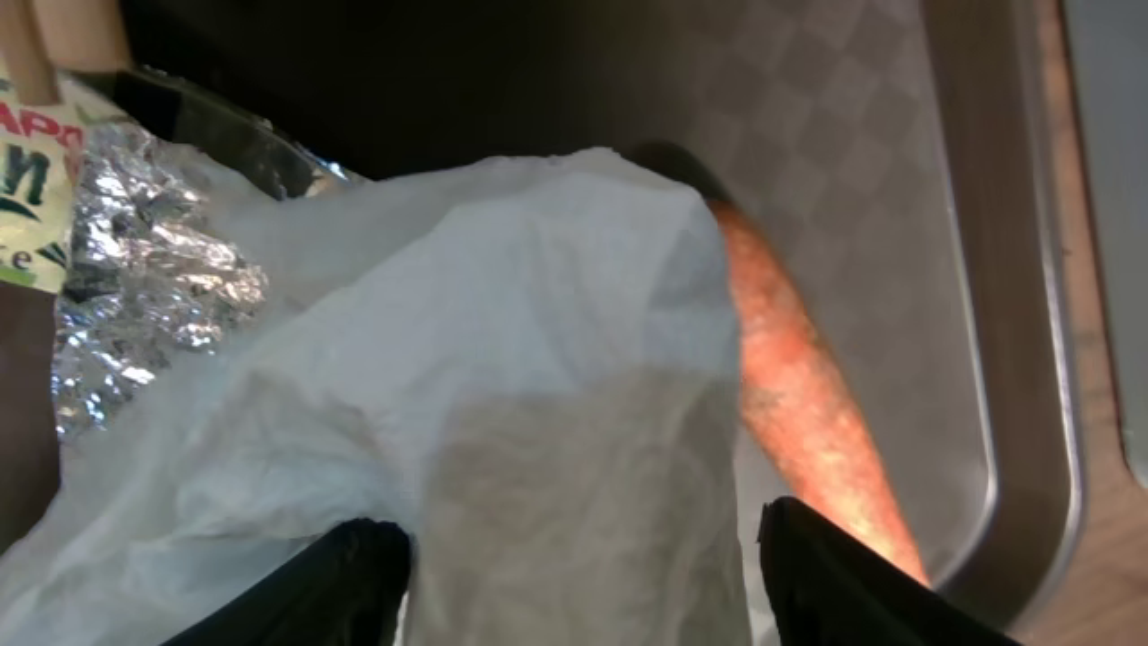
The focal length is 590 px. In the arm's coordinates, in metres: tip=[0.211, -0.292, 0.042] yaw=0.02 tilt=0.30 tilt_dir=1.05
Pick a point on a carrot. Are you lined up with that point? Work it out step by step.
Carrot: pixel (802, 419)
Spot straight below the gripper: (572, 530)
Offset right in the picture ≈ 0.053 m
Offset up in the picture ≈ 0.008 m
Picture right, in the arm's axes = (cos(yaw), sin(yaw)) = (cos(0.02), sin(0.02)) = (1.000, 0.020)
Picture up, in the arm's axes = (-sin(yaw), cos(yaw)) = (-0.020, 1.000)
Move = offset right × picture right + offset up × picture up = 0.053 × (1.000, 0.020) + 0.008 × (-0.020, 1.000) = (0.053, 0.009) m
Target = tip + move = (0.211, -0.292) + (0.053, 0.009) = (0.264, -0.283) m
Distance to move = √(0.053² + 0.009²) = 0.054 m
Lined up (within 0.02 m)? 0.054 ≥ 0.02, so no
